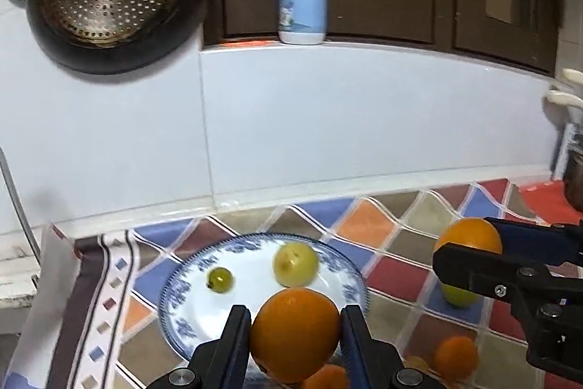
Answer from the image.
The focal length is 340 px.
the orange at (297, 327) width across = 3.5 cm
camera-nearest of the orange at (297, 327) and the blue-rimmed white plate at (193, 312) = the orange
